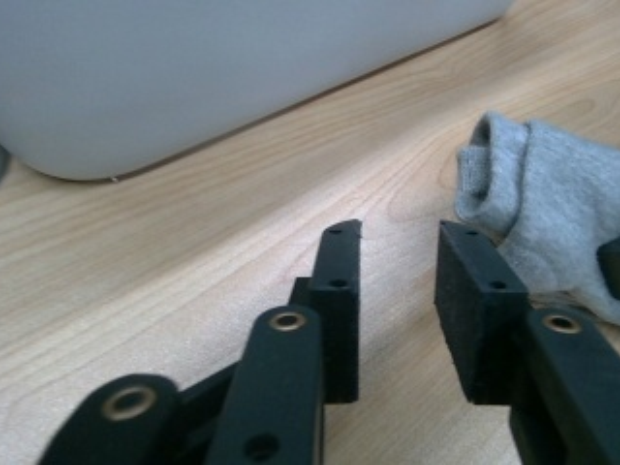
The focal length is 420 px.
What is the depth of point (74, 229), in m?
0.131
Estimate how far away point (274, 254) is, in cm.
13.7
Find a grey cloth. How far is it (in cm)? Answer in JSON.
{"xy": [557, 192], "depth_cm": 10.8}
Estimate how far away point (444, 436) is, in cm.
11.0
